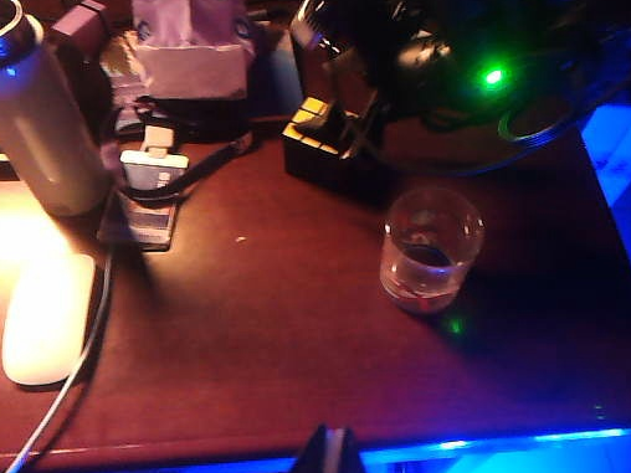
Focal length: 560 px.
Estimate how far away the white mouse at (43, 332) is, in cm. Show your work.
Actual span ≈ 10.8 cm
Edges: (35, 384), (57, 256)
Span in pixels = √((57 − 35)² + (384 − 256)²) = 130 px
Depth = focal length × actual span ÷ span in pixels = 560 × 10.8 ÷ 130 = 46.5 cm
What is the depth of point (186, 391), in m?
0.447
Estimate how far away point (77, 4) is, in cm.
66.9
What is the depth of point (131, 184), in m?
0.541
